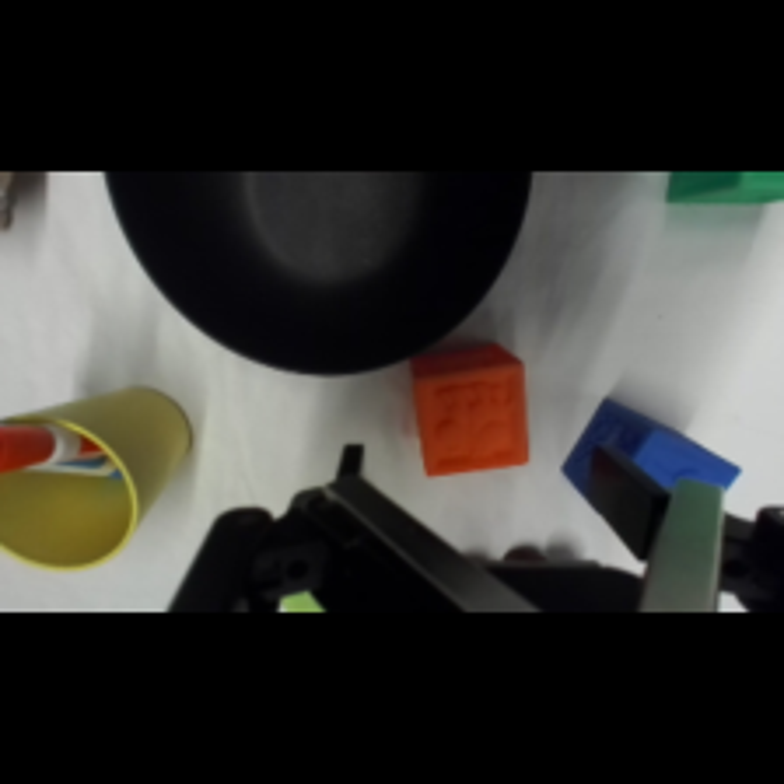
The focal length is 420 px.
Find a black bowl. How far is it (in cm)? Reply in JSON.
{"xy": [323, 274], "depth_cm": 24.4}
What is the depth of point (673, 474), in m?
0.226
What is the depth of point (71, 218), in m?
0.235
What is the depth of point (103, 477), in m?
0.271
